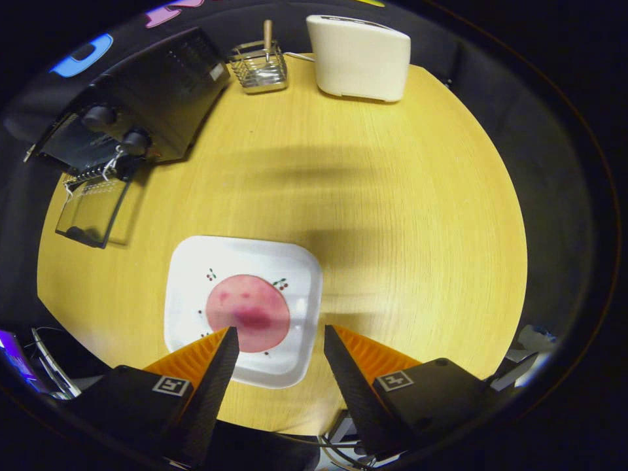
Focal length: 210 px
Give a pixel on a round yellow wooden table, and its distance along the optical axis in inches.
(380, 229), 7.6 inches
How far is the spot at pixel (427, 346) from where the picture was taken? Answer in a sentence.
It's about 6.3 inches away.
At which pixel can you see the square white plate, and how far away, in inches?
(184, 288), 7.7 inches
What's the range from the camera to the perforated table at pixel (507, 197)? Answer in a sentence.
I'd need a view that shows the perforated table, and this one doesn't.
